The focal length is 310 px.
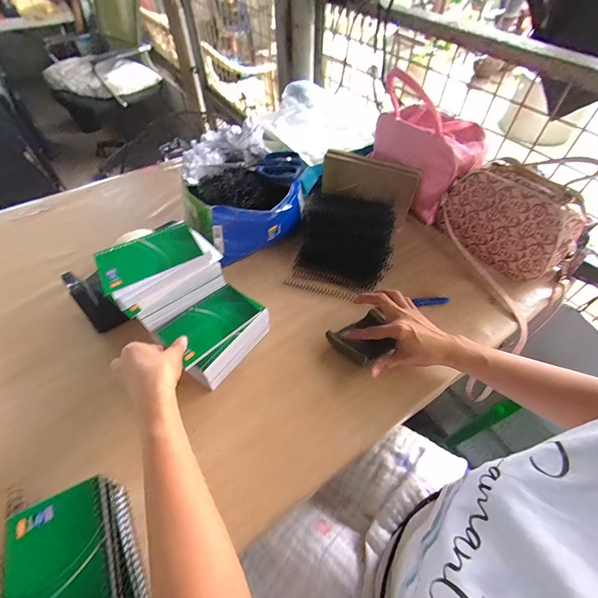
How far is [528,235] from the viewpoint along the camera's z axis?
21.43 inches

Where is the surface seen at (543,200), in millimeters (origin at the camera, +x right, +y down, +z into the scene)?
(393, -159, 506)

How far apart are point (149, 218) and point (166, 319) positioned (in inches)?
14.85

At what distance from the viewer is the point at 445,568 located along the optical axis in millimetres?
219

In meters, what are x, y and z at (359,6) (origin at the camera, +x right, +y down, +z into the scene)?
(0.142, -0.686, 0.737)

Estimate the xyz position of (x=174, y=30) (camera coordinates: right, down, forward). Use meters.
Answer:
(-0.659, -1.427, 1.672)

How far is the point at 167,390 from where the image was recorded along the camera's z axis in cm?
32.8

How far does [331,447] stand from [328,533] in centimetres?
18.7

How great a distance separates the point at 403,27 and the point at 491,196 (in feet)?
1.429

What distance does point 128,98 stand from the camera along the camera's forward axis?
2269 mm

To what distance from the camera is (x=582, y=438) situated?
23.4 centimetres

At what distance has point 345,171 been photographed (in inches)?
27.01

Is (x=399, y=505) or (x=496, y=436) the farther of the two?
(x=496, y=436)

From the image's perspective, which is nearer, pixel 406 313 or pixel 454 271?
pixel 406 313

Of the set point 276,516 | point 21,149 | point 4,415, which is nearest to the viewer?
point 276,516

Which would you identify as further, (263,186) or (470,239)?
(470,239)

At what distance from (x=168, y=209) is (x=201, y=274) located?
1.245ft

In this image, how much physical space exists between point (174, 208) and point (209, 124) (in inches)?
58.94

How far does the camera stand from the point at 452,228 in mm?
662

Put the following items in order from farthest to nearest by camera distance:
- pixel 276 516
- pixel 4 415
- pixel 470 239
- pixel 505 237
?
1. pixel 470 239
2. pixel 505 237
3. pixel 4 415
4. pixel 276 516

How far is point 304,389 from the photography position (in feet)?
1.531

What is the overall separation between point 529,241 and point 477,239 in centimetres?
9.4

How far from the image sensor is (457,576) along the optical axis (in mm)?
209
